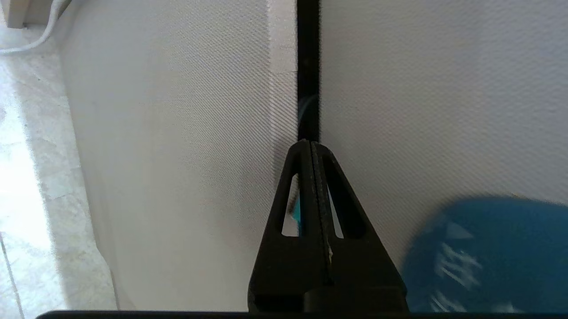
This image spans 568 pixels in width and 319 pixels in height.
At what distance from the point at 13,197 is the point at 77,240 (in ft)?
0.421

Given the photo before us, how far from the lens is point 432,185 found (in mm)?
86

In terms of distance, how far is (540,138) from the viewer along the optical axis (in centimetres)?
6.6

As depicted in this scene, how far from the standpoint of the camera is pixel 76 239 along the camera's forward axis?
1.812 feet

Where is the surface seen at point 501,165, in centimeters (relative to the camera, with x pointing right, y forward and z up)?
(5.5, 7.2, -0.1)

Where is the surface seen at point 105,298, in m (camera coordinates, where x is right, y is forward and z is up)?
(-0.372, 0.604, -0.286)

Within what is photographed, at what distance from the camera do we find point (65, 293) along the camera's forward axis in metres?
0.552

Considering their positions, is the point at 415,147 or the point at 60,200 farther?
the point at 60,200

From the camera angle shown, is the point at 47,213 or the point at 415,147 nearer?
the point at 415,147

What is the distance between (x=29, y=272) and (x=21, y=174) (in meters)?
0.177

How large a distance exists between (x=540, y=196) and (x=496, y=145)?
16 millimetres

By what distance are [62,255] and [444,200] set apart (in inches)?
26.35

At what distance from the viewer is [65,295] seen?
554 millimetres

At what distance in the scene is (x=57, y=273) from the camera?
1.775ft

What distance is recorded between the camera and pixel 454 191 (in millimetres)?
83

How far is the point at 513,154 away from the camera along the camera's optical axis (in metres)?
0.070

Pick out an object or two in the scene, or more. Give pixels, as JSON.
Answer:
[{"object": "dark-blue oval sticker", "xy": [488, 256]}]
